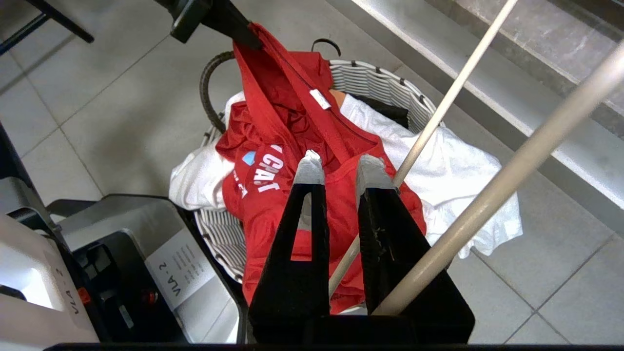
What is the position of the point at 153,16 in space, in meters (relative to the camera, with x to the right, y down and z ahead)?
(-0.499, -0.495, 0.989)

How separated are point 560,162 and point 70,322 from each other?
0.86 meters

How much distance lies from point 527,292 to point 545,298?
33 mm

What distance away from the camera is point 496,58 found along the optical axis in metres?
0.56

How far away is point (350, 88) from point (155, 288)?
0.46 m

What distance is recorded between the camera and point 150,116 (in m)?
0.91

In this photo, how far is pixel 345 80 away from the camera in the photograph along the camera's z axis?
0.50m

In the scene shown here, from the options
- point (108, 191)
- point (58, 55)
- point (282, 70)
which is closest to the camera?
point (282, 70)

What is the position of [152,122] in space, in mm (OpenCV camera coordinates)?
(-453, -151, 899)

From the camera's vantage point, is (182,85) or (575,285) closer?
(575,285)

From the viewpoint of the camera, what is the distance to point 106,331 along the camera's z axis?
0.46 meters

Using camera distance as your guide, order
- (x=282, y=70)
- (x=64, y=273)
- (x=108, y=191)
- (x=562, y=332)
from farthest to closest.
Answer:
(x=108, y=191) → (x=562, y=332) → (x=64, y=273) → (x=282, y=70)

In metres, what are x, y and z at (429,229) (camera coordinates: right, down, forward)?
(0.124, 0.058, 0.338)

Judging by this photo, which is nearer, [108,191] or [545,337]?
[545,337]

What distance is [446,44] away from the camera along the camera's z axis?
65.8cm

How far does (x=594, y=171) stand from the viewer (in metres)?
0.58

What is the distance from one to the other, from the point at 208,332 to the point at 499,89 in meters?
0.68

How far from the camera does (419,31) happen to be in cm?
69.7

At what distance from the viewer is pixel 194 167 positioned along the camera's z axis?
18.04 inches

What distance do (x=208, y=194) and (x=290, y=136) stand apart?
5.81 inches

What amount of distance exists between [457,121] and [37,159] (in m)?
1.20

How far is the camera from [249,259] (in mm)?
404

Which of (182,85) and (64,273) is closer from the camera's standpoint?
(64,273)
